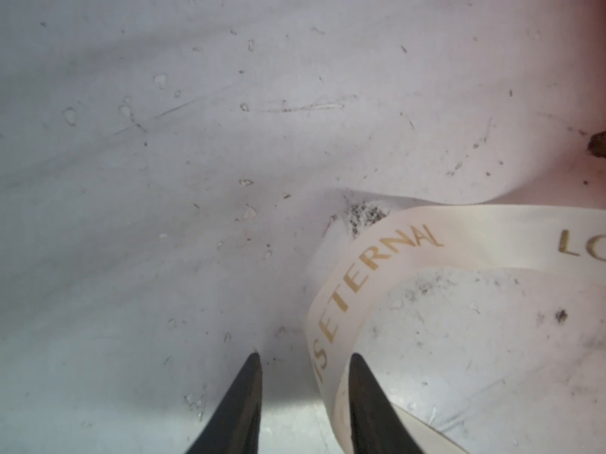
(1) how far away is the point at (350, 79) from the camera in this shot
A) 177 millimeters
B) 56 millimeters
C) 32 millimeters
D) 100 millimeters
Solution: D
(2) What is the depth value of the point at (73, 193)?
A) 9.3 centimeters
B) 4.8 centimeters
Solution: A
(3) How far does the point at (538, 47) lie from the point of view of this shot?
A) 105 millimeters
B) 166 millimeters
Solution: A
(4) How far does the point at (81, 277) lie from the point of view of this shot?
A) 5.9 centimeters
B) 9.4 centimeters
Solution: B
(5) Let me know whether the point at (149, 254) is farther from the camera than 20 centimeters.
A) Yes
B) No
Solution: B
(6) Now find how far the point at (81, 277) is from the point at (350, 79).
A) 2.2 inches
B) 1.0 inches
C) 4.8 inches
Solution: C
